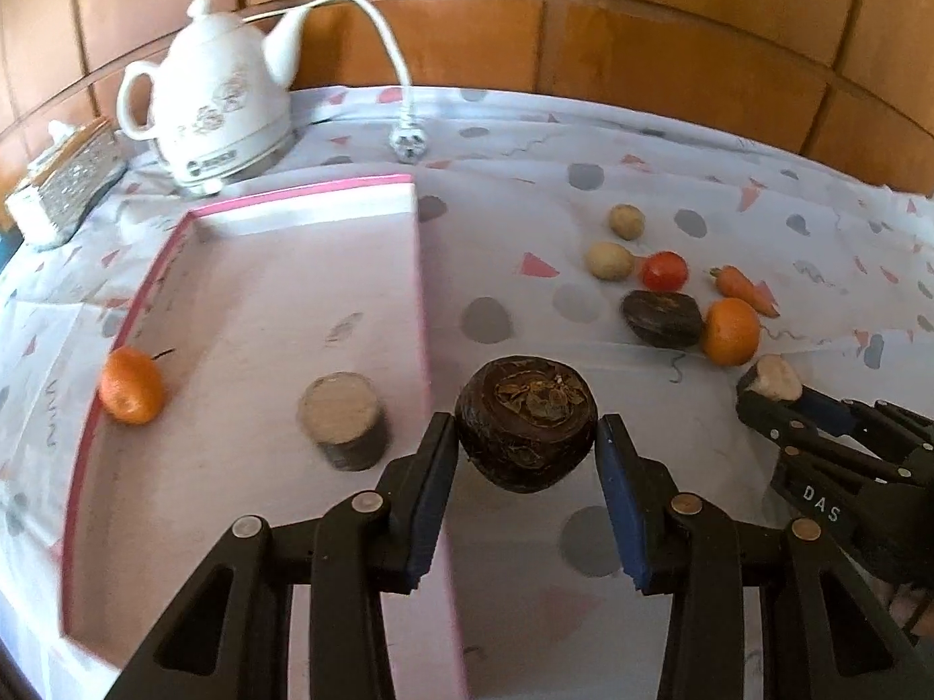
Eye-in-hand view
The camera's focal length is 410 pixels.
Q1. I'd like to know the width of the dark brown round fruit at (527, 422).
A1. Around 4.2 centimetres.

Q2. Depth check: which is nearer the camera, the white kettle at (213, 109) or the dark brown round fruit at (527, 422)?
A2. The dark brown round fruit.

